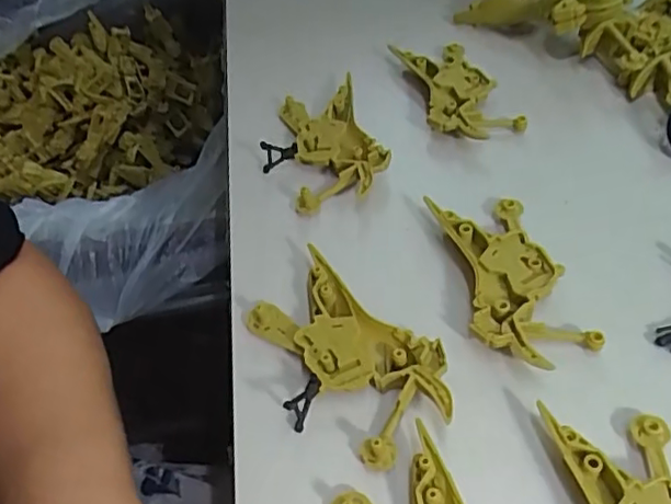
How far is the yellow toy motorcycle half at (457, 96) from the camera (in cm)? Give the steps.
Endpoints: (388, 46), (525, 129)
True span ~ 9.6 cm
Apparent span = sqrt((525 - 388)**2 + (129 - 46)**2) = 160 px
Focal length ~ 660 px
Depth = focal length * true span / apparent span = 660 * 9.6 / 160 = 39.6 cm
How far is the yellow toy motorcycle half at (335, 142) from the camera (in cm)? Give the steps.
Endpoints: (286, 96), (326, 199)
True span ~ 6.3 cm
Apparent span = sqrt((326 - 286)**2 + (199 - 96)**2) = 110 px
Depth = focal length * true span / apparent span = 660 * 6.3 / 110 = 37.8 cm
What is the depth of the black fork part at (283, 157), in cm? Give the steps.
Endpoints: (260, 146), (297, 146)
True span ~ 2.1 cm
Apparent span = 297 - 260 = 37 px
Depth = focal length * true span / apparent span = 660 * 2.1 / 37 = 37.5 cm
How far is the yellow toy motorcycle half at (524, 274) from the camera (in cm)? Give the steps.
Endpoints: (428, 197), (527, 362)
True span ~ 8.8 cm
Apparent span = sqrt((527 - 428)**2 + (362 - 197)**2) = 192 px
Depth = focal length * true span / apparent span = 660 * 8.8 / 192 = 30.3 cm
